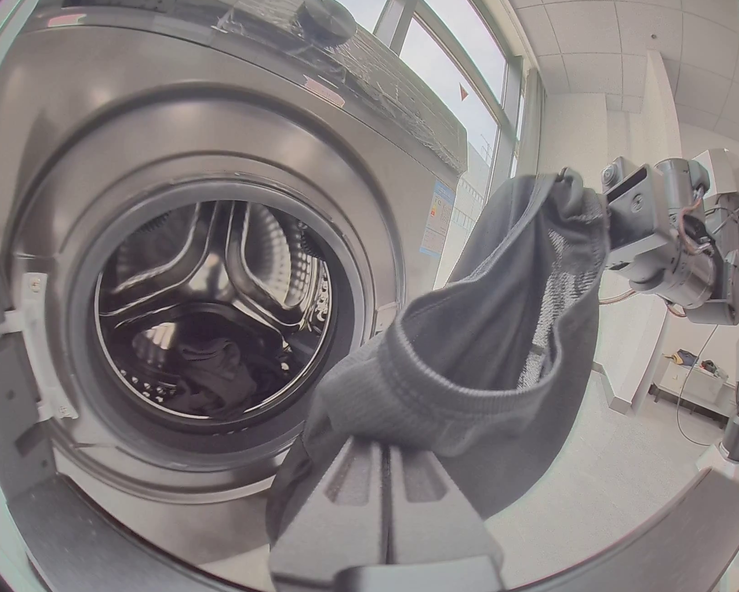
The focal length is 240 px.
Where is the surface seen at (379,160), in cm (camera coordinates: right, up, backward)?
(1.1, 15.9, -25.3)

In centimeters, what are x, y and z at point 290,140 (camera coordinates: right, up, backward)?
(-7.3, 14.1, -18.6)

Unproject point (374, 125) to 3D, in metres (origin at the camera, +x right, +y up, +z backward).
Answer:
(0.004, 0.190, -0.229)

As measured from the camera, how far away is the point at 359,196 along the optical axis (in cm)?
25.5

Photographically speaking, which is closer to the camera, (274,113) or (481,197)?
(274,113)

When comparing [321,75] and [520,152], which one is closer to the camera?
[321,75]

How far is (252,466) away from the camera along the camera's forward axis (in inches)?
10.13

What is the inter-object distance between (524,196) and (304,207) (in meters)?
0.186

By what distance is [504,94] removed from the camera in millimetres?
1501

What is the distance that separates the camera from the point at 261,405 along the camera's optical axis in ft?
1.093

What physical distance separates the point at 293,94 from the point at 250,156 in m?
0.070

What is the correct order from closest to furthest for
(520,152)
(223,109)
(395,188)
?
(223,109), (395,188), (520,152)

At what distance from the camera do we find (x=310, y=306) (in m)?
0.581

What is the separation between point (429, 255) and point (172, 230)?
1.506ft

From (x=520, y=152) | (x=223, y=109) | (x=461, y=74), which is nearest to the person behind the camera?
(x=223, y=109)

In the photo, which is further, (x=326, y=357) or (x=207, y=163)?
(x=326, y=357)

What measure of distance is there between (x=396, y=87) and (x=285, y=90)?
14.0cm

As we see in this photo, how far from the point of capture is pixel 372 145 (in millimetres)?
239

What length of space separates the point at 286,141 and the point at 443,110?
0.248 meters

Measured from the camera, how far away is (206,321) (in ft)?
1.349

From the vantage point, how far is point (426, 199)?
1.077 feet

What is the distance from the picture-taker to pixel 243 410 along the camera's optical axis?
0.313 m

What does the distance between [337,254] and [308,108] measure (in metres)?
0.153
